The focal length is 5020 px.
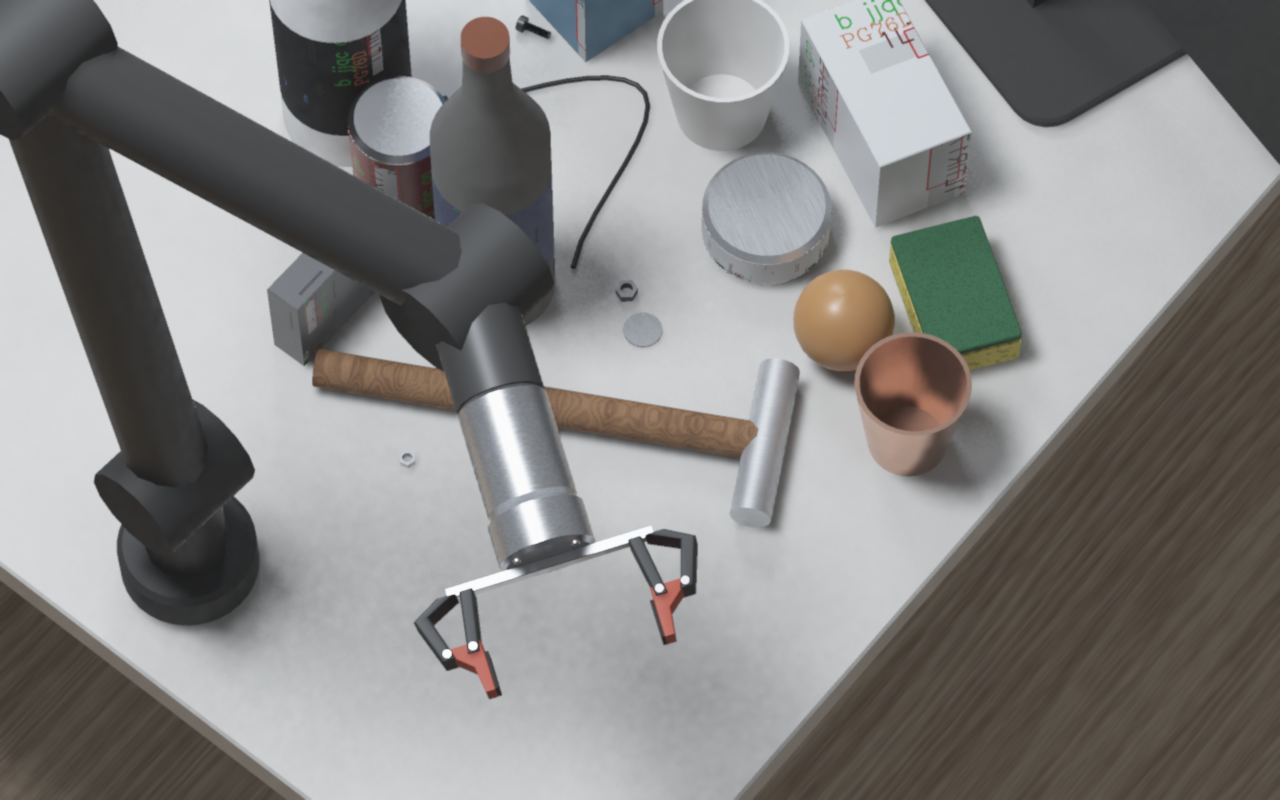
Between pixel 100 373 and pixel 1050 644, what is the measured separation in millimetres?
1177

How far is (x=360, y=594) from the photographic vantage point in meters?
3.20

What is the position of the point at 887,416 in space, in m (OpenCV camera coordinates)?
(0.160, 0.011, 3.252)

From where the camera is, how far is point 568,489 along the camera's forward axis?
2.81m

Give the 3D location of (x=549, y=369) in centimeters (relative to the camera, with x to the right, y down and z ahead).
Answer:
(-5.9, -2.0, 327.3)

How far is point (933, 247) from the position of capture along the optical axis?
129.08 inches

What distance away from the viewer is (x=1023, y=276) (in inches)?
130.15

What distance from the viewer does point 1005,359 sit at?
128.78 inches

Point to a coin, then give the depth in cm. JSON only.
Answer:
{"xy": [642, 330], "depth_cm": 328.5}

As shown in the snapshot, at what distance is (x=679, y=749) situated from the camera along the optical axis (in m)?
3.15

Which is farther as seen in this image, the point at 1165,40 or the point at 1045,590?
the point at 1045,590

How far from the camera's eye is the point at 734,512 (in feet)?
10.52

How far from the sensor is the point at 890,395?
324.2 cm

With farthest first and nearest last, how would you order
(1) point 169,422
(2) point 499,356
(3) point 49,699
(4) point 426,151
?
(3) point 49,699 > (4) point 426,151 > (1) point 169,422 > (2) point 499,356

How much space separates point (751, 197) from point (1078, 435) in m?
0.79

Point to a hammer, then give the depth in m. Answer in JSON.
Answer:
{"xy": [618, 418], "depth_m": 3.229}

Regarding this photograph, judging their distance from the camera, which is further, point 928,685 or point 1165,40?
point 928,685

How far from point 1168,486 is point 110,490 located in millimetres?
1182

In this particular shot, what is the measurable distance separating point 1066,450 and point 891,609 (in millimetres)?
846
